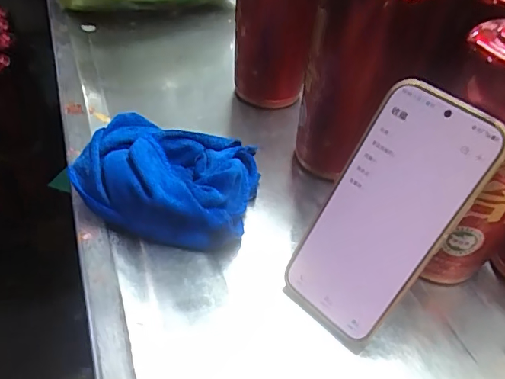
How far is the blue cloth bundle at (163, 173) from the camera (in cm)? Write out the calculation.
Endpoints: (68, 167), (245, 214)
True size ≈ 15.0 cm
Size in the image = sqrt((245 - 68)^2 + (214 - 167)^2) = 183 px
Focal length ≈ 450 px
Depth = focal length * true size / size in the image = 450 * 15.0 / 183 = 36.9 cm
